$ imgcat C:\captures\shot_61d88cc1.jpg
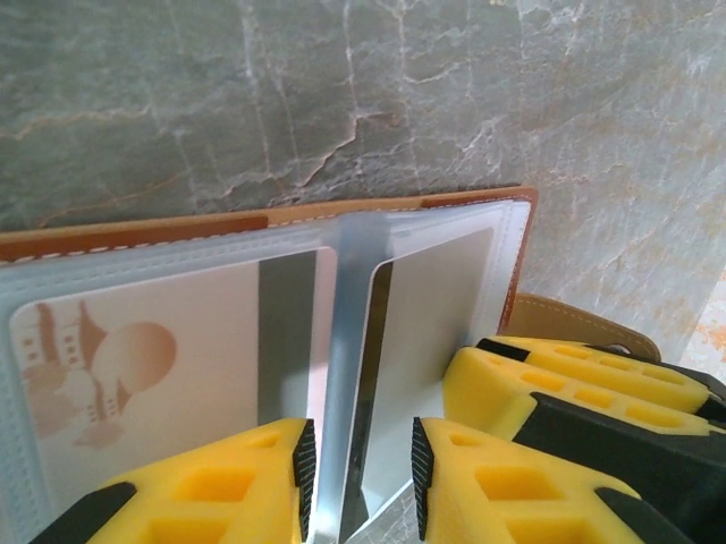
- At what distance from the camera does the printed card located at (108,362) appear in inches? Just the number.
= 2.7
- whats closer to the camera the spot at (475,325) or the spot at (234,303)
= spot at (234,303)
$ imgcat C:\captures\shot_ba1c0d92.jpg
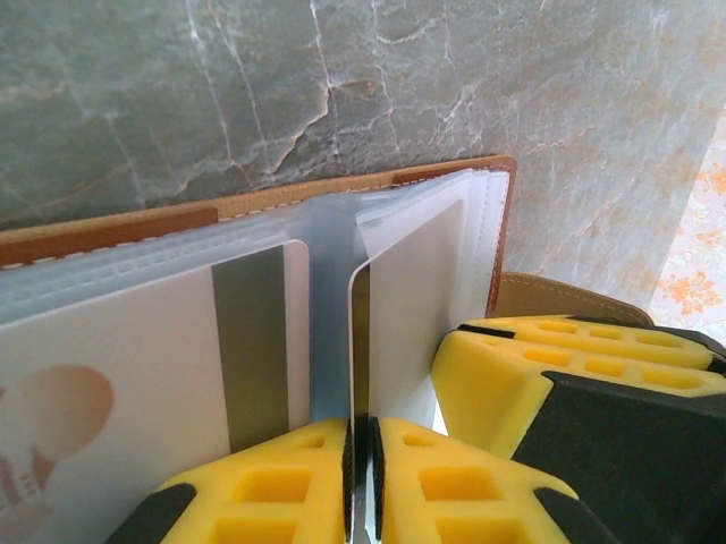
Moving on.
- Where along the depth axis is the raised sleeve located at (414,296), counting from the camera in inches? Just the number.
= 4.0
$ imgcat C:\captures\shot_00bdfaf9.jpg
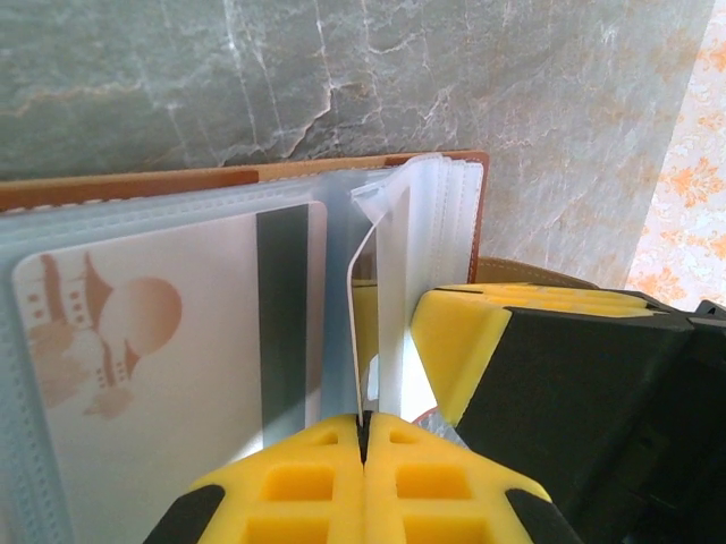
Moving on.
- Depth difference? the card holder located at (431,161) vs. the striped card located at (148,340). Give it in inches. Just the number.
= 2.2
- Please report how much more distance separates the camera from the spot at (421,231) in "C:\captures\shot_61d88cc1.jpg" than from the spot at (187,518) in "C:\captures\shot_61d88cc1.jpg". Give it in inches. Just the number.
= 1.9
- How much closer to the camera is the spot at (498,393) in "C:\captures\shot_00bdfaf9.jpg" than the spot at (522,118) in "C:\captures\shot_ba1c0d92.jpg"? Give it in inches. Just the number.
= 1.1
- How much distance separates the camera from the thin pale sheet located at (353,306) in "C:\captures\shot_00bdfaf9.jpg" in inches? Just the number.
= 4.1
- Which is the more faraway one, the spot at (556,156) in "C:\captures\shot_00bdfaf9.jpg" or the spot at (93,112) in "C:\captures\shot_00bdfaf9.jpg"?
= spot at (556,156) in "C:\captures\shot_00bdfaf9.jpg"
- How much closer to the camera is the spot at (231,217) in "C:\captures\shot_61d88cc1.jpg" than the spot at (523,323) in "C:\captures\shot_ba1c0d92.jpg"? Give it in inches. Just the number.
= 1.9
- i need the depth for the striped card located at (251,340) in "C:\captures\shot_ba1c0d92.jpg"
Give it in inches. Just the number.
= 2.7
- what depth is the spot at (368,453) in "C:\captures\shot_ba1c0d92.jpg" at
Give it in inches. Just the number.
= 3.7
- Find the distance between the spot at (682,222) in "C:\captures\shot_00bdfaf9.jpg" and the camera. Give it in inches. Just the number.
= 21.8
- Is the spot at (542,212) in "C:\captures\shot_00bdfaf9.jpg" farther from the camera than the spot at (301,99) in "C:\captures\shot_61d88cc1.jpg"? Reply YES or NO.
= YES
